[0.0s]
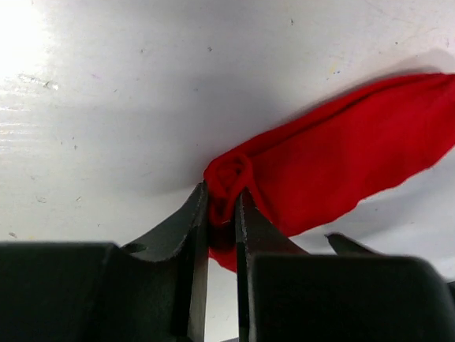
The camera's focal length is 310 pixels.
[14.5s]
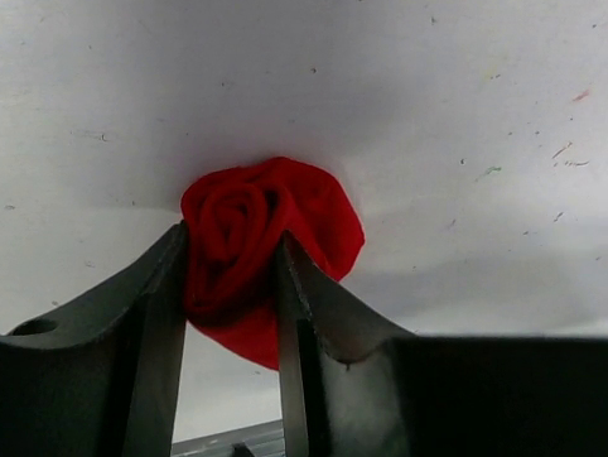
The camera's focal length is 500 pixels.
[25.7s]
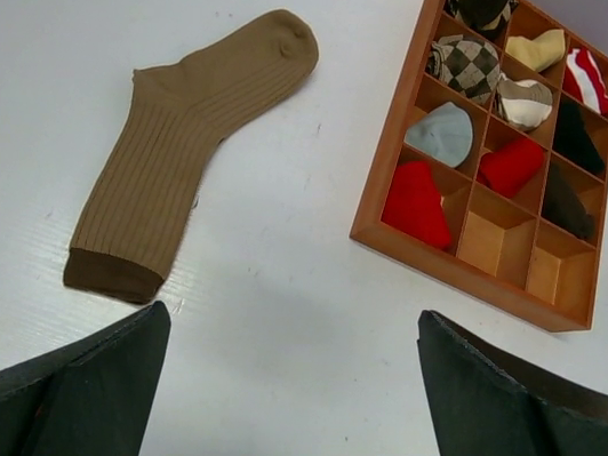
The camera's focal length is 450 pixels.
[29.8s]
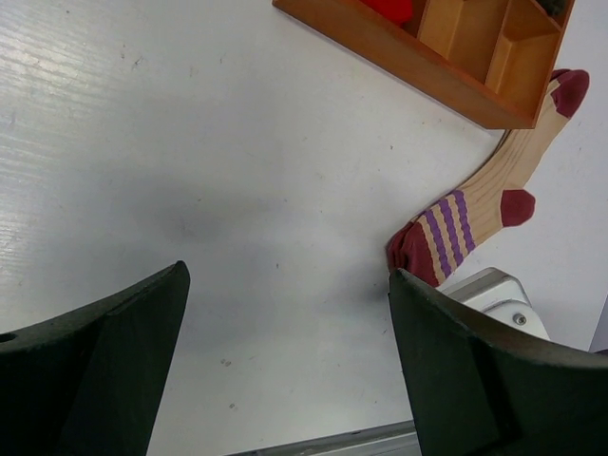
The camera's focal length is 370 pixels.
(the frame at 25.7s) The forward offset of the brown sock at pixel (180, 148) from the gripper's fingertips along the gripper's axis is 243 millimeters.
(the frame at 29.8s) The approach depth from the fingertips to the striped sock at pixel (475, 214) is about 184 millimeters.
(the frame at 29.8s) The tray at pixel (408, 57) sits 208 millimeters from the gripper's fingertips.
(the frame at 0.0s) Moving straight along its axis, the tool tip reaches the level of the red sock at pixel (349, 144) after 30 millimeters.
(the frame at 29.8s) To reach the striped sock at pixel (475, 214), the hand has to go right.
